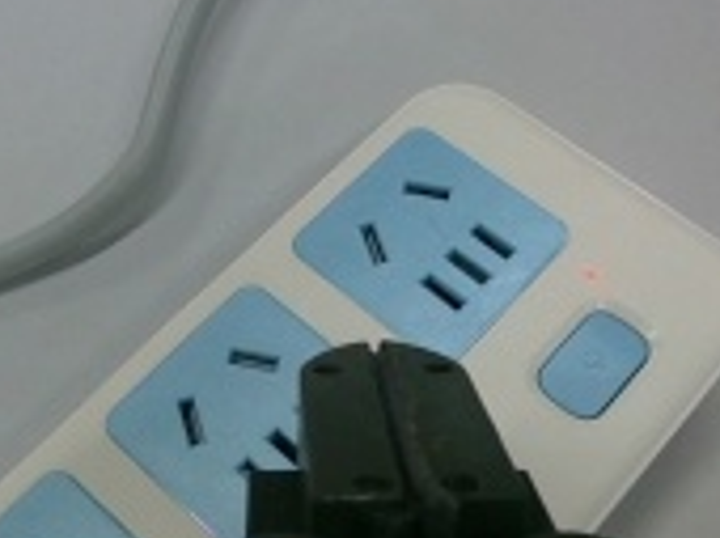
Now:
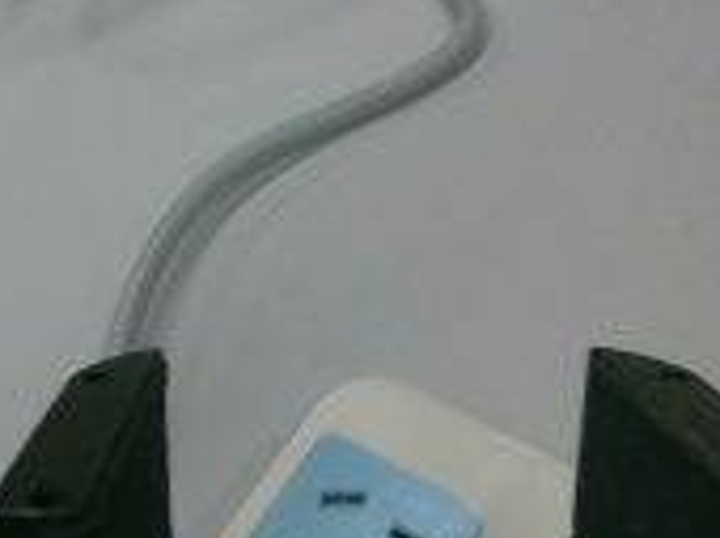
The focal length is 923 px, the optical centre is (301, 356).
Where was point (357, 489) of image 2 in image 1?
[442, 184]
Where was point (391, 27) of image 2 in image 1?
out of view
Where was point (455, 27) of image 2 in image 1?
out of view
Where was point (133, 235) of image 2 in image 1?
out of view
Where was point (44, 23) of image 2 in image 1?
out of view
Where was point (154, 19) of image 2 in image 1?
out of view
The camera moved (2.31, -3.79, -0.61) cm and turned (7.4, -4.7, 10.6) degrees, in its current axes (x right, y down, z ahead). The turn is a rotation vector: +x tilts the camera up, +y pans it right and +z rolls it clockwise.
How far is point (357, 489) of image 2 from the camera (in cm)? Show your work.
Same point in image 1: (442, 184)
Lens distortion: small
Without the rotation = (442, 184) rotated by (-7.4, 4.7, -10.6) degrees = (494, 273)
Parallax in y = 273 - 489 = -216 px
Pixels from centre = 273 - 356 = -83 px
Depth = (focal length * move down - pixels from centre * move ahead) / parallax = (923 * (-3.79) - (-83) * (-0.61)) / (-216) = (-3498.17 - 50.63) / (-216) = -3548.8 / (-216) = 16.4 cm
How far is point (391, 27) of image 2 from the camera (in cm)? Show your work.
Same point in image 1: out of view, so can't triangulate
Estimated depth: about 26.5 cm
